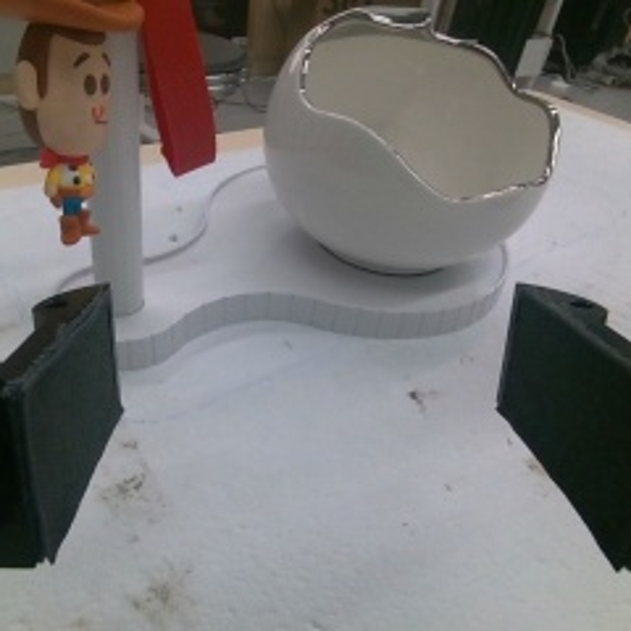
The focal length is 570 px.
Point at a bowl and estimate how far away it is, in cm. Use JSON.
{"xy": [414, 145], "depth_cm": 32.4}
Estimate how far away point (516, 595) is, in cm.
16.9
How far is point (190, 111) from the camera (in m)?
0.200
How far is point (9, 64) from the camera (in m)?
1.633
